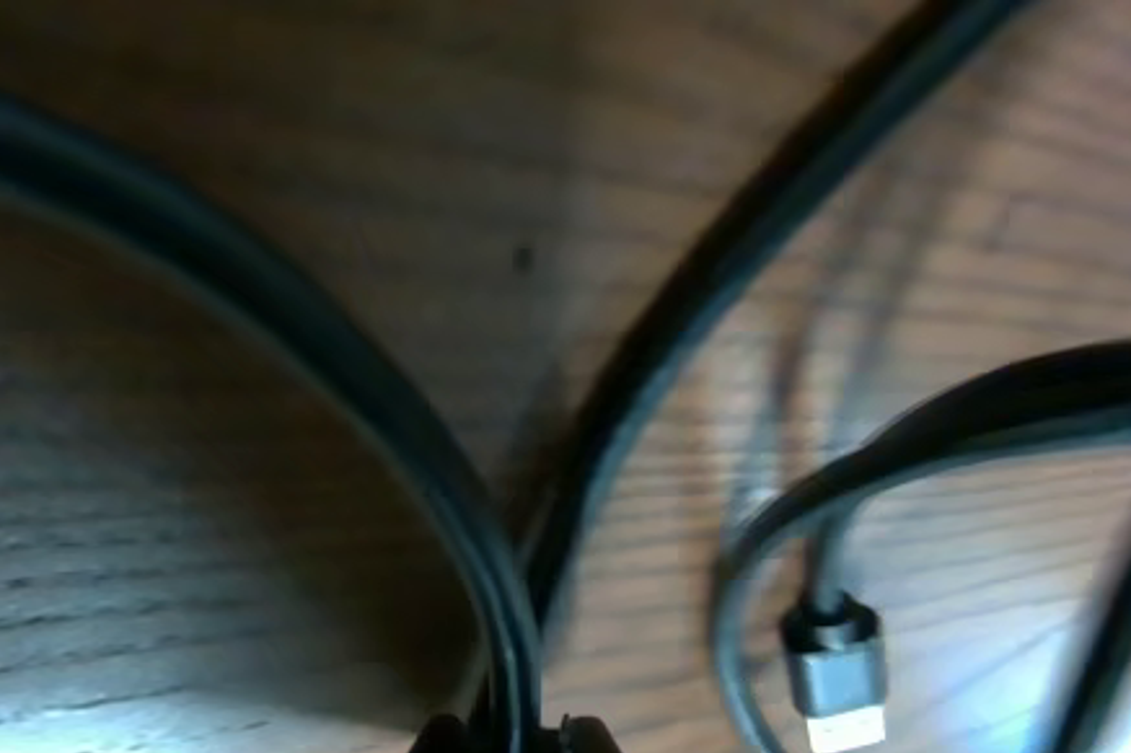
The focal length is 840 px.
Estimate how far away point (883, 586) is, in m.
0.146
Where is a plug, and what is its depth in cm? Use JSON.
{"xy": [832, 637], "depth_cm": 13.5}
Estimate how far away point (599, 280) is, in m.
0.068
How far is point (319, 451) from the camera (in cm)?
6.5
